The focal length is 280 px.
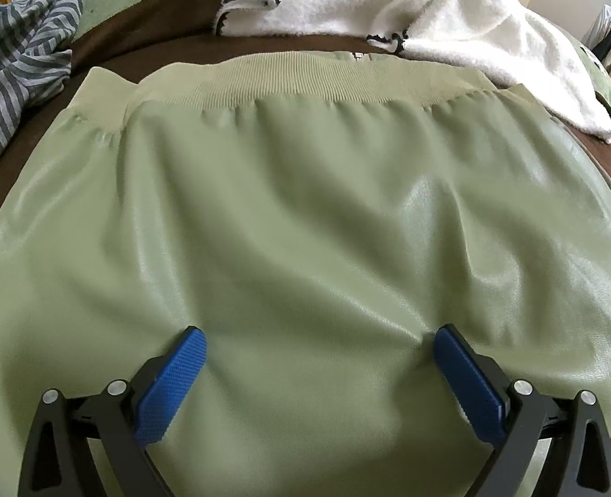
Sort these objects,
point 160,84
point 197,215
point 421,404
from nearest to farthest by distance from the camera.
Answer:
point 421,404, point 197,215, point 160,84

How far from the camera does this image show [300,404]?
0.301ft

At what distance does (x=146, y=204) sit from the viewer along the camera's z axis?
0.12m

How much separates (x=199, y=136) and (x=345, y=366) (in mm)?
132

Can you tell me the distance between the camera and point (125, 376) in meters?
0.09

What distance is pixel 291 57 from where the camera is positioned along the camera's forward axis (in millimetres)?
161

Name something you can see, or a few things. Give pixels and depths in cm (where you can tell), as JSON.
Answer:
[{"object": "brown bedcover", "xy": [157, 39], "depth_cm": 24.5}, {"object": "light green jacket", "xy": [297, 233], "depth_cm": 11.6}, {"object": "grey striped garment", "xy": [12, 61]}, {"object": "white fluffy garment", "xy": [405, 2]}]

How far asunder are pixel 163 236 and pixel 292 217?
6.1 cm

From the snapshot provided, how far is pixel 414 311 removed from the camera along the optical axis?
107 millimetres

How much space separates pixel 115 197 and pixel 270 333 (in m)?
0.11

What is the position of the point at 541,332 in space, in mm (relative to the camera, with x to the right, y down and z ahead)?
(118, 42, 96)

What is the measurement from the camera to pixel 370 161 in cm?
12.8

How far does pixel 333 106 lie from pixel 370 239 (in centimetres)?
8.4

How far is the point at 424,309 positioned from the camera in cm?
10.7

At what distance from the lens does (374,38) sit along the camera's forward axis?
0.819 ft

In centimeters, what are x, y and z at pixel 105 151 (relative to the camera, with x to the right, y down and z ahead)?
(-12.9, -6.2, 13.5)

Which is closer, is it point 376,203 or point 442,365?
point 442,365

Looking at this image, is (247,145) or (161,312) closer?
(161,312)
